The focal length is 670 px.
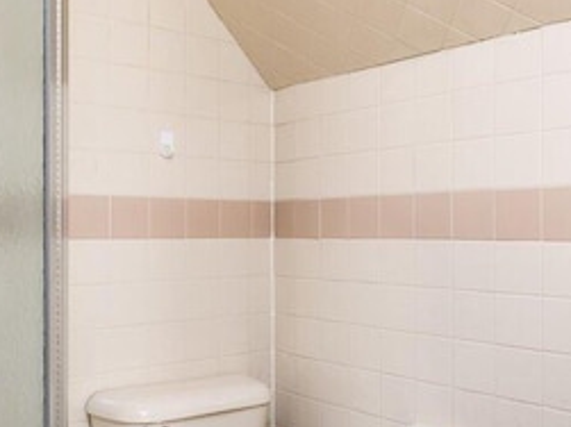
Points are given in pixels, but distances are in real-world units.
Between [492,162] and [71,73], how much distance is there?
3.52 ft

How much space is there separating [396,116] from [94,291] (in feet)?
3.00

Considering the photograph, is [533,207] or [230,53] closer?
[533,207]

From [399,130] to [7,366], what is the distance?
1.09 meters

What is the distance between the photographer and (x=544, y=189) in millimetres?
1439

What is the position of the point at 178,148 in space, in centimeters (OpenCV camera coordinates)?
(-30, -18, 193)

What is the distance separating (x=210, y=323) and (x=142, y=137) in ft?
1.86

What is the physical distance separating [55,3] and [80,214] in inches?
20.3

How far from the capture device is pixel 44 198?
1.48m

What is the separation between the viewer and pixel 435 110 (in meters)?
1.67

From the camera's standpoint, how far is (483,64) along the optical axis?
1.57 meters

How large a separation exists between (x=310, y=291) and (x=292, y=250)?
148 mm

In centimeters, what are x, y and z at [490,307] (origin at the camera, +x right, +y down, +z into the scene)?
(48, 22, 152)

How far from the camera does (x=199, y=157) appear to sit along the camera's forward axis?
6.47ft

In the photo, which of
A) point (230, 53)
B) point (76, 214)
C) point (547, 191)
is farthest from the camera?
point (230, 53)

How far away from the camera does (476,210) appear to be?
1563 millimetres

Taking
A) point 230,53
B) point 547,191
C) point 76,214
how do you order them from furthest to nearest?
point 230,53, point 76,214, point 547,191

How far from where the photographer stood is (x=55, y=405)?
4.72 feet

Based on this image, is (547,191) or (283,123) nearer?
(547,191)

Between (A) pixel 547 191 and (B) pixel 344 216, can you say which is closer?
(A) pixel 547 191

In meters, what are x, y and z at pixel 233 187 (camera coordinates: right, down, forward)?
(-0.16, -0.07, 2.05)

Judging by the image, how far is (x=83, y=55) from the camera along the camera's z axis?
1780 mm

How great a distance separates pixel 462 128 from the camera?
161 centimetres
